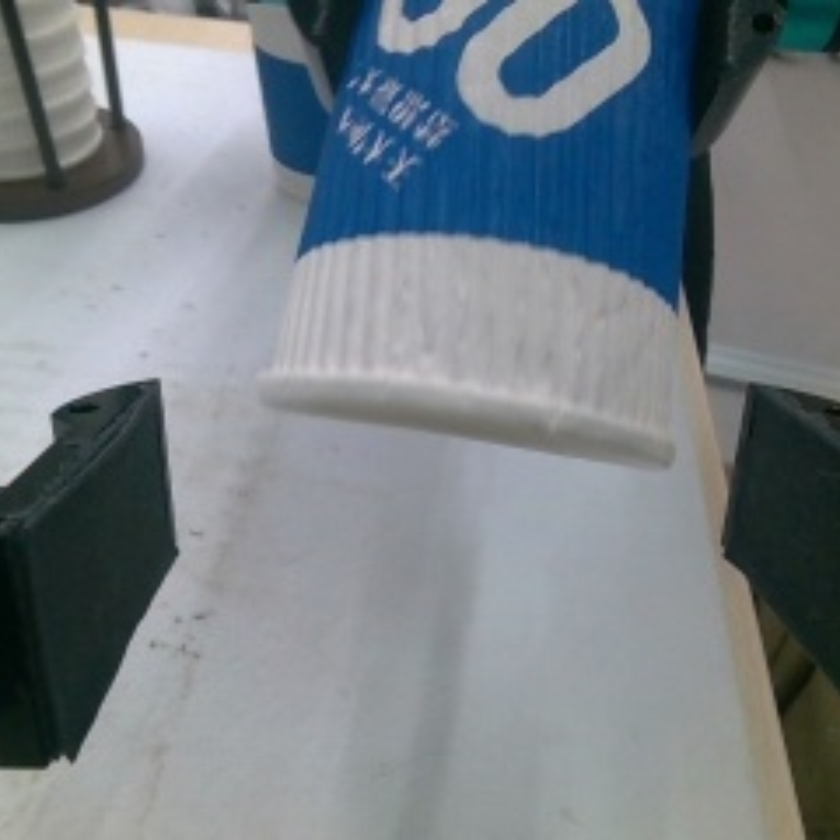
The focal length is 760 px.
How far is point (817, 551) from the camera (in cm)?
7.6
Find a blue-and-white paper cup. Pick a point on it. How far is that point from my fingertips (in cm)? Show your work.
Where the fingertips would meet: pixel (446, 469), depth ≈ 11.4 cm
Blue-and-white paper cup: pixel (488, 288), depth ≈ 9.5 cm
Forward = object depth − fingertip depth = 9.5 − 11.4 = -1.9 cm
Right of the fingertips ≈ 0.4 cm
Down from the fingertips ≈ -2.4 cm
Total distance = √(forward² + right² + down²) = √((-1.9)² + 0.4² + (-2.4)²) = 3.1 cm
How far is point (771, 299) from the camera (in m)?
1.309
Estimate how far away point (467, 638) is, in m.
0.205
